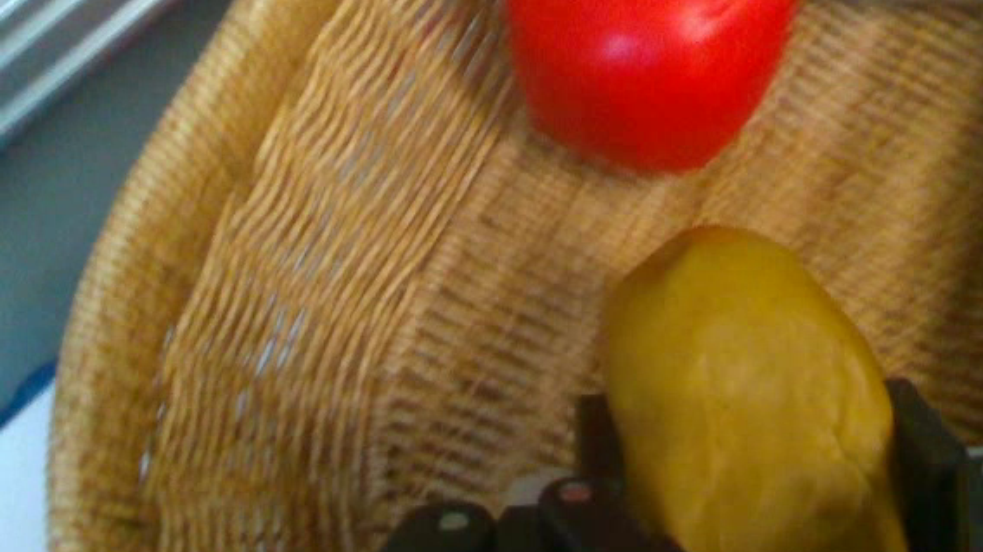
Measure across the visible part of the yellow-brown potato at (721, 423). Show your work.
Physical size: about 4.2 cm
Endpoints: (618, 438), (891, 401)
Size in the image = sqrt((891 - 618)^2 + (438 - 401)^2) = 275 px
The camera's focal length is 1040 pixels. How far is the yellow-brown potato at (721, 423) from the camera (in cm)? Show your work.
Distance = focal length * physical size / size in the image = 1040 * 4.2 / 275 = 15.9 cm
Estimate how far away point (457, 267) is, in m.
0.270
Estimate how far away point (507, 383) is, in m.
0.263
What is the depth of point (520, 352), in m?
0.264
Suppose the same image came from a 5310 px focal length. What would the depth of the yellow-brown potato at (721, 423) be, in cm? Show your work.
Distance = focal length * physical size / size in the image = 5310 * 4.2 / 275 = 81.1 cm
